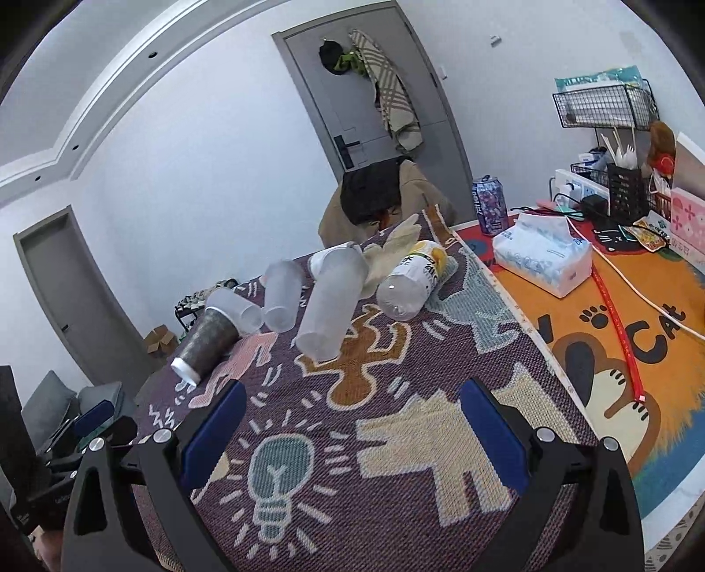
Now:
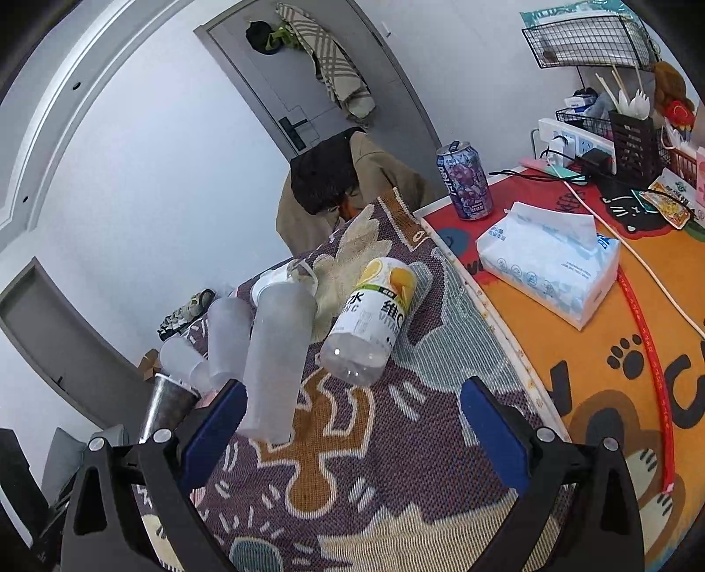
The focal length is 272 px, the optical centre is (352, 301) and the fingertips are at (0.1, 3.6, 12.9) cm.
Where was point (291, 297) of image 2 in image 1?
[350, 260]
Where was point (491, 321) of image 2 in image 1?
[498, 289]
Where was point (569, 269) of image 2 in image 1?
[551, 253]
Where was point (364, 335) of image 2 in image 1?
[413, 278]
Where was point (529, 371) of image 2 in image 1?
[523, 316]
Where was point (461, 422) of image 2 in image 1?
[475, 340]
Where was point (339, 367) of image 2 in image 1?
[388, 304]
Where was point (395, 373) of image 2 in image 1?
[427, 315]
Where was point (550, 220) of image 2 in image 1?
[542, 223]
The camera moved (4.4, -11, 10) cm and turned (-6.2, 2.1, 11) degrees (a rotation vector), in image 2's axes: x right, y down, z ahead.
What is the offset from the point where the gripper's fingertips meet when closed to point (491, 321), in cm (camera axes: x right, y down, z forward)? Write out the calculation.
Same point in image 1: (498, 289)
Lens distortion: too large to triangulate
Estimated depth ≈ 23.7 cm
Right of the camera ≈ 13.4 cm
Down from the camera ≈ 1.9 cm
Offset = (right, down, depth) - fingertips = (13.4, 1.9, 23.7) - (0.1, 3.6, 12.9) = (13.3, -1.7, 10.8) cm
Would the fingertips close on that exact spot? no
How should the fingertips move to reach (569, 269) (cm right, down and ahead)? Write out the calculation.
Same point in image 1: (551, 253)
Lens distortion: too large to triangulate
Estimated depth ≈ 17.1 cm
Right of the camera ≈ 18.0 cm
Down from the camera ≈ -2.7 cm
Offset = (right, down, depth) - fingertips = (18.0, -2.7, 17.1) - (0.1, 3.6, 12.9) = (17.9, -6.3, 4.2) cm
Would the fingertips close on that exact spot? no
